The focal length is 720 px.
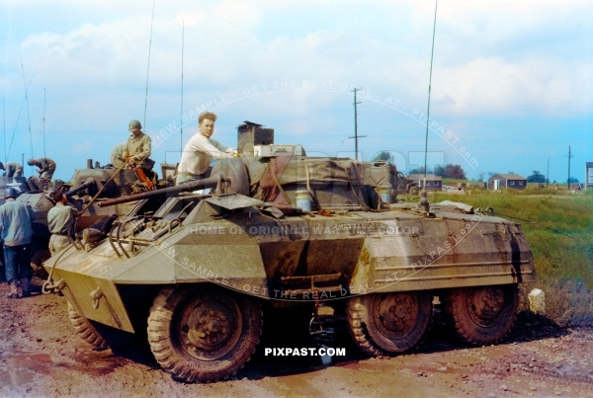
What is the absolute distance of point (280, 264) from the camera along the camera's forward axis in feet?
24.8

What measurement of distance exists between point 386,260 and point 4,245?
7391 mm

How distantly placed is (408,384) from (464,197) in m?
23.8

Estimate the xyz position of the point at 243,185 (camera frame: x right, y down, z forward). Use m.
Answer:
(-0.62, -0.16, 8.38)

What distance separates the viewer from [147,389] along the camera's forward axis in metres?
6.79

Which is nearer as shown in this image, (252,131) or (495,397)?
(495,397)

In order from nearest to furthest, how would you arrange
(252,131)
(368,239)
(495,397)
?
(495,397)
(368,239)
(252,131)

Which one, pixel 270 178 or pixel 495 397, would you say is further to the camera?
pixel 270 178

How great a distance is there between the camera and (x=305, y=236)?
7.52m

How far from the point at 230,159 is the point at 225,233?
155cm

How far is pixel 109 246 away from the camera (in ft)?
25.8

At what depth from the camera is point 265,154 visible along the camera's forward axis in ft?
28.8

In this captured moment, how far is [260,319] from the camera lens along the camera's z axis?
7465 mm

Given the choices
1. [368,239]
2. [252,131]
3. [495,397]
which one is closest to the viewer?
[495,397]

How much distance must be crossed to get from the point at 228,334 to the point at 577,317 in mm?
5205

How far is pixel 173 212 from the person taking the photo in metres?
7.87

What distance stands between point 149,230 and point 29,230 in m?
5.69

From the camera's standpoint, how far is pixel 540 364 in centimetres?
779

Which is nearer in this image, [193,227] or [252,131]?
[193,227]

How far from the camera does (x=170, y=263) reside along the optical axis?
265 inches

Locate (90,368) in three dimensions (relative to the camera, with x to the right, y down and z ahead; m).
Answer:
(-2.19, 1.81, 7.61)

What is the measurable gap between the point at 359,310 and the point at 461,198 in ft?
71.0

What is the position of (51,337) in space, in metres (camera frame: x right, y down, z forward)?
(-3.12, 1.77, 9.13)
